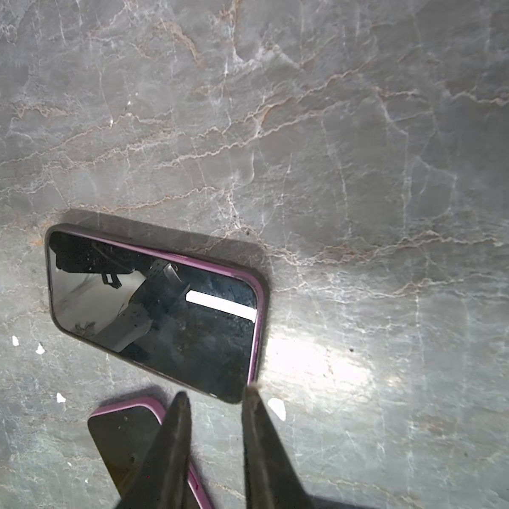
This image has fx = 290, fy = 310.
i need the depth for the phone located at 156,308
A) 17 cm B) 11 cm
A
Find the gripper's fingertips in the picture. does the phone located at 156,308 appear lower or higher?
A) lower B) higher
B
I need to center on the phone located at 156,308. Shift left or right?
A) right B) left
B
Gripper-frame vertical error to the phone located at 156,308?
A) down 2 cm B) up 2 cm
A
